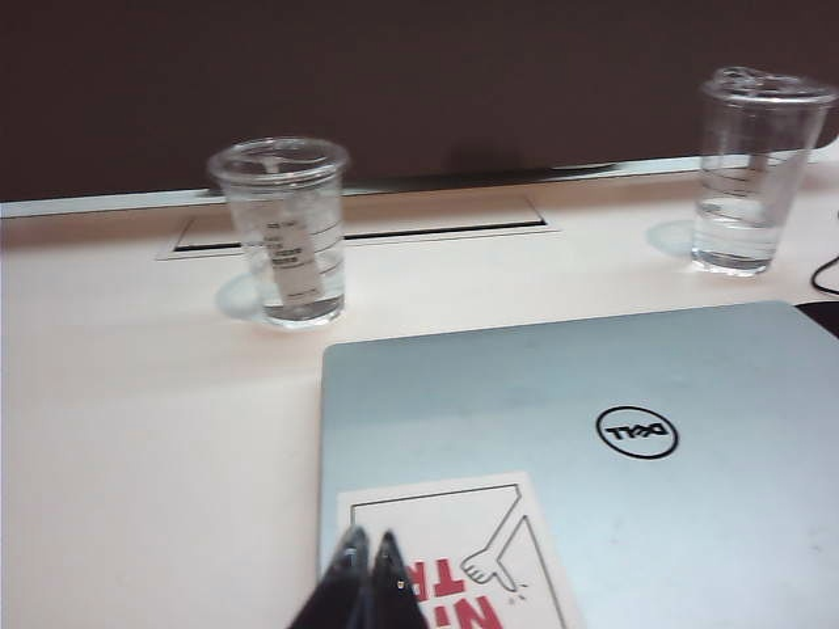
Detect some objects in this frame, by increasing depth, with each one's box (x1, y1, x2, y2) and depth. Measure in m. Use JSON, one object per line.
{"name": "silver Dell laptop", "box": [320, 303, 839, 629], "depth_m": 0.288}
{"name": "clear plastic cup", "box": [208, 138, 349, 329], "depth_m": 0.390}
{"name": "clear plastic cup", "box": [692, 67, 838, 276], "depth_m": 0.436}

